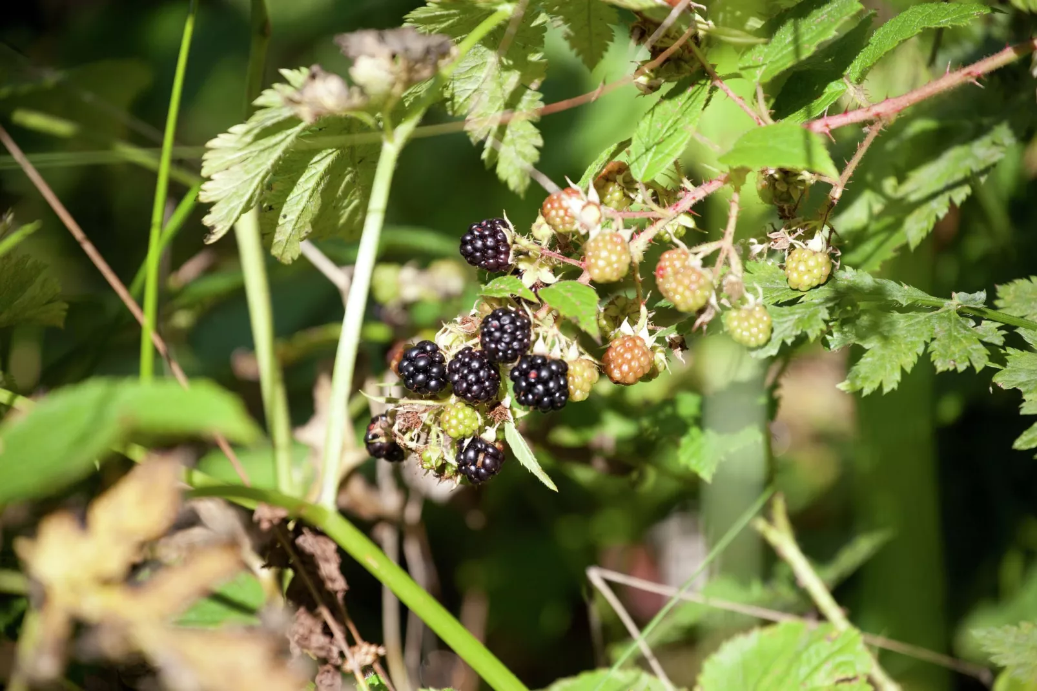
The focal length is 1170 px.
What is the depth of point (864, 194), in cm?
35.3
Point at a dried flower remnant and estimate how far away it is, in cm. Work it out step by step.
Position in the image: (392, 58)
Opposite edges: (345, 56), (452, 52)
Size in the image = √((452 − 345)² + (56 − 52)²) = 107 px
Actual size ≈ 2.3 cm
Depth = focal length × actual size / size in the image = 1170 × 2.3 / 107 = 25.1 cm
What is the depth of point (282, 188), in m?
0.294
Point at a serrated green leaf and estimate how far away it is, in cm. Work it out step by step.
Position in the image: (248, 157)
Opposite edges: (206, 239), (302, 68)
Size in the image = √((302 − 206)² + (239 − 68)²) = 196 px
Actual size ≈ 4.7 cm
Depth = focal length × actual size / size in the image = 1170 × 4.7 / 196 = 28.1 cm
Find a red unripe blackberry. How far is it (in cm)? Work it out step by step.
Position in the image: (682, 281)
Opposite edges: (663, 252), (702, 307)
Size in the image = √((702 − 663)² + (307 − 252)²) = 67 px
Actual size ≈ 1.5 cm
Depth = focal length × actual size / size in the image = 1170 × 1.5 / 67 = 26.2 cm
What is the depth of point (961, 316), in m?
0.289
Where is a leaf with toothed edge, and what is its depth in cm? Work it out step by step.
Position in the image: (525, 454)
Opposite edges: (504, 423), (555, 491)
Size in the image = √((555 − 504)² + (491 − 423)²) = 85 px
Actual size ≈ 1.9 cm
Depth = focal length × actual size / size in the image = 1170 × 1.9 / 85 = 26.2 cm
